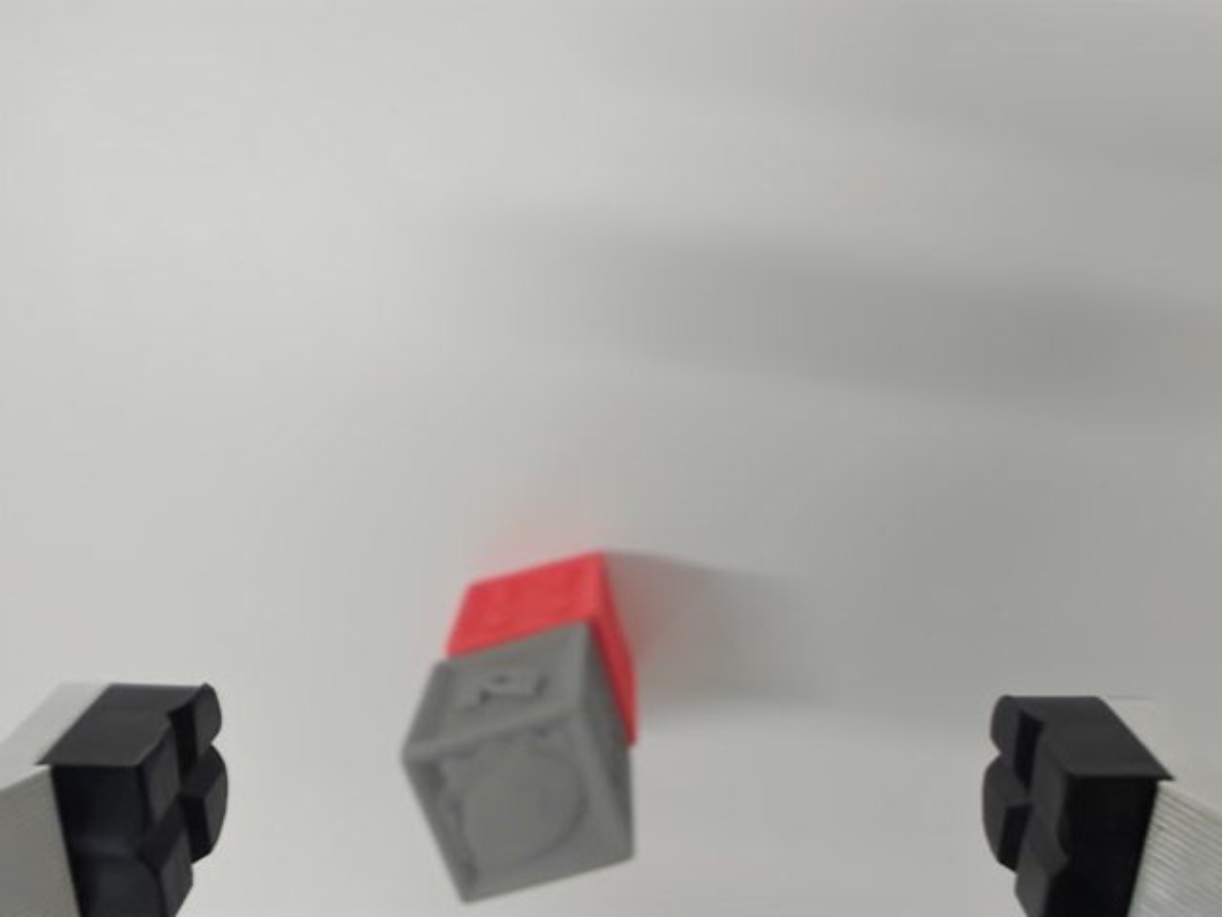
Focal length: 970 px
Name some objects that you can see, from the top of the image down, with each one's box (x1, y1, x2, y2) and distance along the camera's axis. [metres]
1. red cube: [447, 554, 636, 743], 0.345 m
2. gray cube: [403, 623, 632, 902], 0.278 m

